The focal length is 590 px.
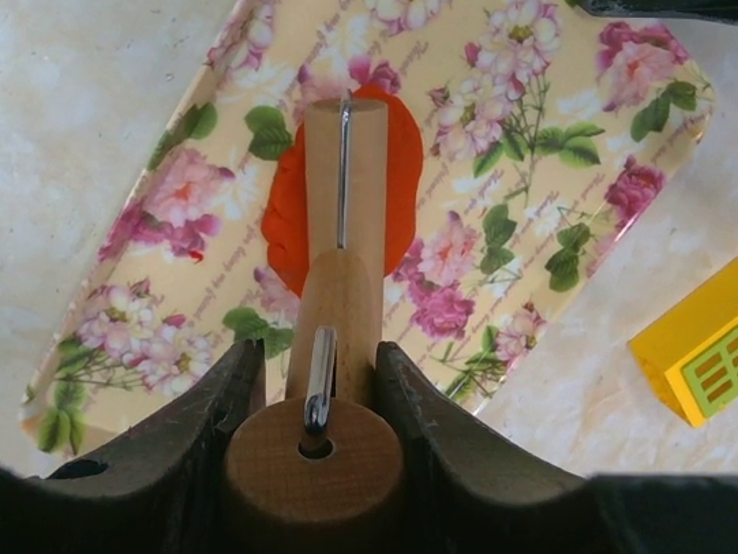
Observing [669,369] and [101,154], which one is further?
[669,369]

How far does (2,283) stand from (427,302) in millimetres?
190

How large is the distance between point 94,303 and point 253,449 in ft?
0.59

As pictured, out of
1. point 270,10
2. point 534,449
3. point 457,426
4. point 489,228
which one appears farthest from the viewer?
point 534,449

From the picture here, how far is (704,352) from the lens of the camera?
0.34 m

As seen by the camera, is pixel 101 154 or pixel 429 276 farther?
pixel 429 276

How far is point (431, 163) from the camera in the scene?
0.858 ft

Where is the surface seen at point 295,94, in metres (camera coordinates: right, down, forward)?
(-0.029, -0.071, 0.229)

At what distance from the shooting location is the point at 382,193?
0.21 m

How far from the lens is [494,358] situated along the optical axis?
32.5cm

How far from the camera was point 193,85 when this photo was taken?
0.21 m

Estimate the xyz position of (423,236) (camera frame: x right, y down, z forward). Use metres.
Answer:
(0.025, -0.019, 0.278)

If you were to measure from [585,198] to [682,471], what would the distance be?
27.1 centimetres

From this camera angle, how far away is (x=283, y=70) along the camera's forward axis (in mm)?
223

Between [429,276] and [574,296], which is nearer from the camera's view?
[429,276]

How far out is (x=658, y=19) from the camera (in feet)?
0.84

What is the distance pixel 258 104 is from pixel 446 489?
18.9 cm

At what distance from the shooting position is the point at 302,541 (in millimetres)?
82

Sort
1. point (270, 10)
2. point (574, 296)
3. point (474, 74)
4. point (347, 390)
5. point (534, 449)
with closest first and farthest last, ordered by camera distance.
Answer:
point (347, 390) → point (270, 10) → point (474, 74) → point (574, 296) → point (534, 449)

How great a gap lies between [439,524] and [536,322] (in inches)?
10.23

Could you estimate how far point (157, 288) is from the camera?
247 mm

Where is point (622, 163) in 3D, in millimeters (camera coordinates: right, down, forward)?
(125, -56, 299)

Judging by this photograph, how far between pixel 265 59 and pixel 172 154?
1.98 inches
